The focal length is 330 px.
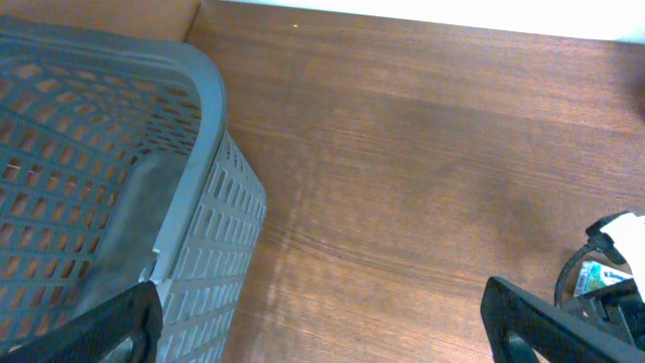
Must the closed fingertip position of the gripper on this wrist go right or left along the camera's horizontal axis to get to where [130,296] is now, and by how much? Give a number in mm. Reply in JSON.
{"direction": "left", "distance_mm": 48}

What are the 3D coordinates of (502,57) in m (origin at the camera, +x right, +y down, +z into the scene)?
(0.286, -0.199, 0.518)

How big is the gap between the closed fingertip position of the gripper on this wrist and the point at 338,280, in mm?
381

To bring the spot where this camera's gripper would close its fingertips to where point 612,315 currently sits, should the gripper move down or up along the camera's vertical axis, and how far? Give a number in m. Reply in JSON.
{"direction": "down", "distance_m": 0.085}

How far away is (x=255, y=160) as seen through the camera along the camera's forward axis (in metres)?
0.532

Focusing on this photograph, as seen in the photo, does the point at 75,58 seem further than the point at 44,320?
No

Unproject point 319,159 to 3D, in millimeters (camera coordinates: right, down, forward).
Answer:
(-5, -36, 516)

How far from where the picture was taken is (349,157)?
0.510 metres

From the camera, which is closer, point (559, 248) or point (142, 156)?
point (559, 248)

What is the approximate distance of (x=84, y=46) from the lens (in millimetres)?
281

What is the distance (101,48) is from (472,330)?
509 millimetres

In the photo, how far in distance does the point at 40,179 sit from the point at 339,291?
1.297 feet

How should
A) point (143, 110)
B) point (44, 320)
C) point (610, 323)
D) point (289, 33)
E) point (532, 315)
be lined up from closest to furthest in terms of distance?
point (532, 315), point (610, 323), point (143, 110), point (44, 320), point (289, 33)

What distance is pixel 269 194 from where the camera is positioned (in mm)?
512

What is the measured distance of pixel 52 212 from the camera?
40.6cm

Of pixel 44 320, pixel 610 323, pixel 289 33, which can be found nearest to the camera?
pixel 610 323

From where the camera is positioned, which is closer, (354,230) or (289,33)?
(354,230)

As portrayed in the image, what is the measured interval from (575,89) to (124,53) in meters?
0.589

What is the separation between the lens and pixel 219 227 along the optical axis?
0.309 m

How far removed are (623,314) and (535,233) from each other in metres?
0.164

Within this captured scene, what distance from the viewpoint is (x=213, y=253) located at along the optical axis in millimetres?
310

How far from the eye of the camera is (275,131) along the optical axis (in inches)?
21.31

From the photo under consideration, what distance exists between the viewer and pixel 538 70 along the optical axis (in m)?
0.504

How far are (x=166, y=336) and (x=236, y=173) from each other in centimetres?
15.3

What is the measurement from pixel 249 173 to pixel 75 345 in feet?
1.055

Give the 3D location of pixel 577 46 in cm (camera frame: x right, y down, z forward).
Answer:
(39.7, -21.1, 50.5)

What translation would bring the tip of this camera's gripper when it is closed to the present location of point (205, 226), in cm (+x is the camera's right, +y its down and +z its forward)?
(-9.8, 0.3, 17.9)
